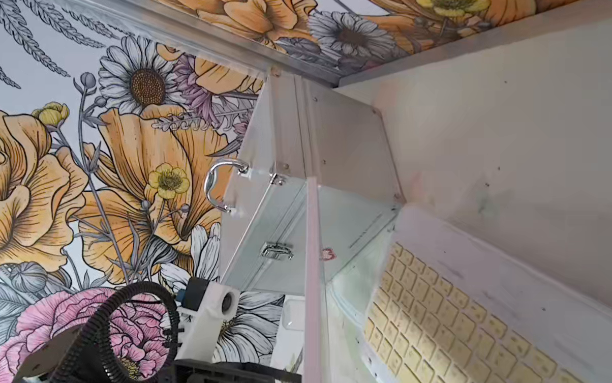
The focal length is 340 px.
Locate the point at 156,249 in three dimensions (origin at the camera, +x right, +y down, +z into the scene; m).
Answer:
(-0.274, 0.102, 0.623)

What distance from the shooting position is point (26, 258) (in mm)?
552

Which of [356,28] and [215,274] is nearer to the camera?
[356,28]

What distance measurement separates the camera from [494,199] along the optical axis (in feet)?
0.966

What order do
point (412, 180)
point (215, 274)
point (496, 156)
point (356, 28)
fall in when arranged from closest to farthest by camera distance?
point (496, 156) → point (412, 180) → point (356, 28) → point (215, 274)

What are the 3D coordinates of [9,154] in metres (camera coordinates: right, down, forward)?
(-0.444, -0.048, 0.533)

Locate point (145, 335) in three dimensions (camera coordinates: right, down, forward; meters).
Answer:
(-0.312, 0.262, 0.638)

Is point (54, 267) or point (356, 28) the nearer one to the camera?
point (356, 28)

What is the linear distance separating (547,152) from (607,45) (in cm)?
7.1

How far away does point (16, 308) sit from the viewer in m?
0.553

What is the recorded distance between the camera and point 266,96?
422mm

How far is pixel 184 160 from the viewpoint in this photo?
62.3 centimetres

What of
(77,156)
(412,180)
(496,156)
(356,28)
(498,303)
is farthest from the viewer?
(77,156)

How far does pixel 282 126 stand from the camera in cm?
37.8

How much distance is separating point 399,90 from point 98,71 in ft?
1.493

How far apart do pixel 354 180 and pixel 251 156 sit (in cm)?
13.5

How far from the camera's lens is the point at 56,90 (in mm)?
547

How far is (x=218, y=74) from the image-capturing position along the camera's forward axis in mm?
627

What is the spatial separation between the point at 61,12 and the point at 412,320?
617 mm

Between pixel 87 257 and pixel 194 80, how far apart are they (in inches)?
13.24

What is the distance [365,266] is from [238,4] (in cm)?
35.6

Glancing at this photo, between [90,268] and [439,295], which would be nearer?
[439,295]

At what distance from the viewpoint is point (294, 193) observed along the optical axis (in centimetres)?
36.1
